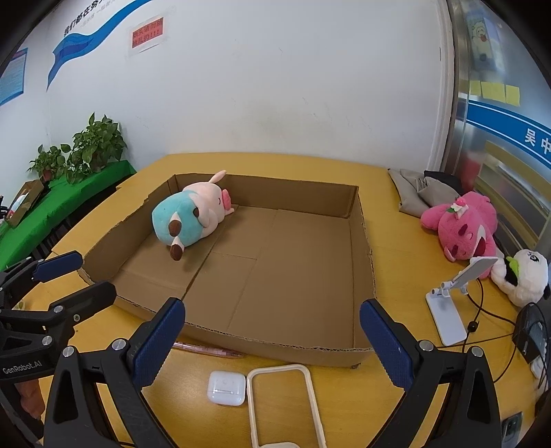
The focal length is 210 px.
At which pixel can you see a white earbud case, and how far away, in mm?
(226, 388), 185 mm

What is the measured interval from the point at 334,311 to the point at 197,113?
3.192ft

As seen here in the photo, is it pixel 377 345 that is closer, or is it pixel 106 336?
pixel 377 345

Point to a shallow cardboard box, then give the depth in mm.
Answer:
(363, 241), 300 mm

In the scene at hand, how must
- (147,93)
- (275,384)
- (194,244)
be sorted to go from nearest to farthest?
1. (275,384)
2. (194,244)
3. (147,93)

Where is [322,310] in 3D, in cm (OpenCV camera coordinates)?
(7.2, 10.3, 28.2)

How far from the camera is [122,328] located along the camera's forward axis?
246 mm

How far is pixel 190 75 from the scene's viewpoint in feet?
2.278

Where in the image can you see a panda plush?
(523, 276)

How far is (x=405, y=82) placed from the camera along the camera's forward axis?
540 mm

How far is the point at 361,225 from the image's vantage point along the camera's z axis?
0.329 meters

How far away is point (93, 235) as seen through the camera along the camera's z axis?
0.426 metres

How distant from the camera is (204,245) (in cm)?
38.8

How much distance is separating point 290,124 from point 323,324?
787 mm

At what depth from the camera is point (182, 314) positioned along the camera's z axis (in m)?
0.104

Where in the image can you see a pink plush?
[461, 227]

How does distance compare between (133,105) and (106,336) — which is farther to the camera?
(133,105)

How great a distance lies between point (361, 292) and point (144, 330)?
265mm

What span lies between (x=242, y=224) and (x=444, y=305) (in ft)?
1.412

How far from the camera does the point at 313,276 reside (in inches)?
13.04

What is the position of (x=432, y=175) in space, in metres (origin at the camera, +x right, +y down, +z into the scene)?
(0.618, -0.240, 0.618)

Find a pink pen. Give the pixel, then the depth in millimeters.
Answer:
[207,348], 231 millimeters

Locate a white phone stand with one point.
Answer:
[447,319]
